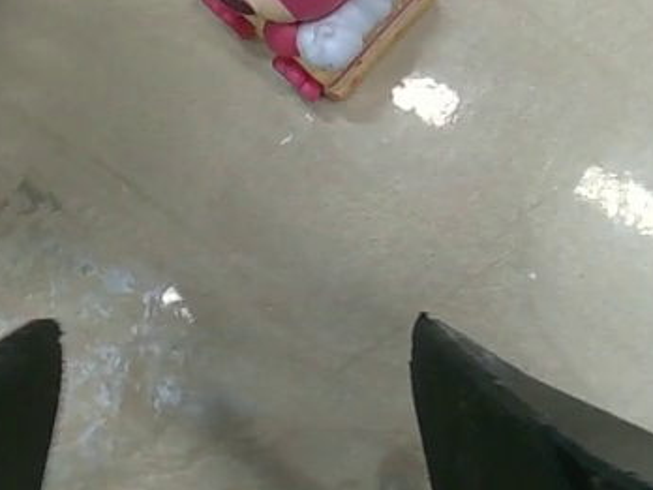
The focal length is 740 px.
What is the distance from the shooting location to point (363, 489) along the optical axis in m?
0.194

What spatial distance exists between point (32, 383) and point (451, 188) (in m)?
0.114

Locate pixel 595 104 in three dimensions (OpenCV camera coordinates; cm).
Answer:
(6.4, -3.4, 18.6)

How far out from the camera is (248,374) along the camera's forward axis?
0.202 meters

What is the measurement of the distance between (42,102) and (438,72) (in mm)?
118

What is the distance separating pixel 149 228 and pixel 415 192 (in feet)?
0.249

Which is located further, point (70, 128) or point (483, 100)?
point (70, 128)

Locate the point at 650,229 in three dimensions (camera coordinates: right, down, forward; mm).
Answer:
(76, -4, 182)

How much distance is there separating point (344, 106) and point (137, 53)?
64 millimetres

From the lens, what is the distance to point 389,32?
185 mm

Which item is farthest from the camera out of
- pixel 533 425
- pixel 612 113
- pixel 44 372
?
pixel 612 113

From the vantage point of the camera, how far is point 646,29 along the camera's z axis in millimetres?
184

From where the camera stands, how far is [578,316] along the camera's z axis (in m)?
0.185

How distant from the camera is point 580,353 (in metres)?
0.184

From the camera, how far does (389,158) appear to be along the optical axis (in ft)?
0.643

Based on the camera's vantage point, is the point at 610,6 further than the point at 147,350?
No

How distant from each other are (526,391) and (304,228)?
0.102 meters

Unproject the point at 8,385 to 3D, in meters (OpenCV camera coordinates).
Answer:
(-0.049, 0.022, 0.110)

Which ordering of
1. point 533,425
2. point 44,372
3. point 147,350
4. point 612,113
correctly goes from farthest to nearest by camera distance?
point 147,350, point 612,113, point 44,372, point 533,425

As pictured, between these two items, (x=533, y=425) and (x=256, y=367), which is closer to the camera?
(x=533, y=425)

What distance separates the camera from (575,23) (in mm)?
188

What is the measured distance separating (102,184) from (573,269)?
13.1 cm

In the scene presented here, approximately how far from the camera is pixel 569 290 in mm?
186
